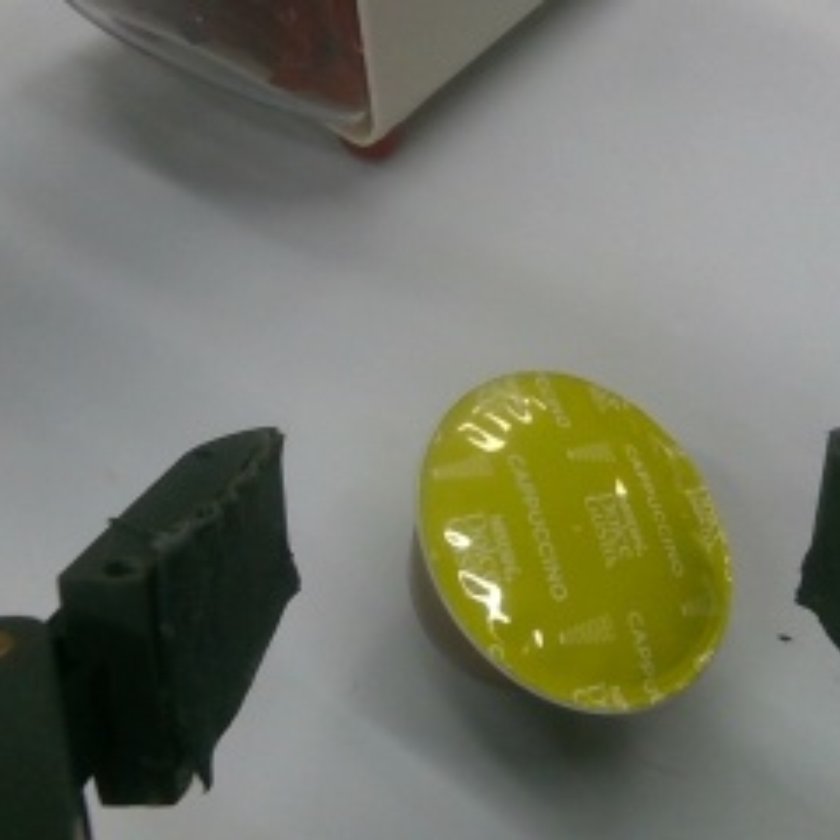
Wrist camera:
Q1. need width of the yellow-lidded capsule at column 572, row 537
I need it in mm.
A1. About 55 millimeters

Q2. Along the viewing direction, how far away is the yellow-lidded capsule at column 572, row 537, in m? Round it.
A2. About 0.12 meters

